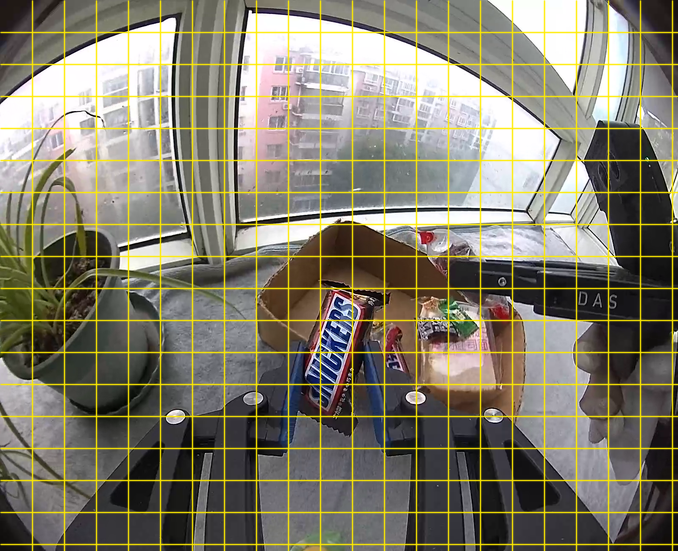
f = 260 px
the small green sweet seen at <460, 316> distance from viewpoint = 24.9 centimeters
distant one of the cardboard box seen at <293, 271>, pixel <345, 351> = The cardboard box seen at <293, 271>
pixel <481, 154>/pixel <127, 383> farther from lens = Pixel <481, 154>
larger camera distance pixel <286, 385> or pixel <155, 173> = Pixel <155, 173>
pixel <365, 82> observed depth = 25.7 centimeters
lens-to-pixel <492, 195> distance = 53.1 centimeters
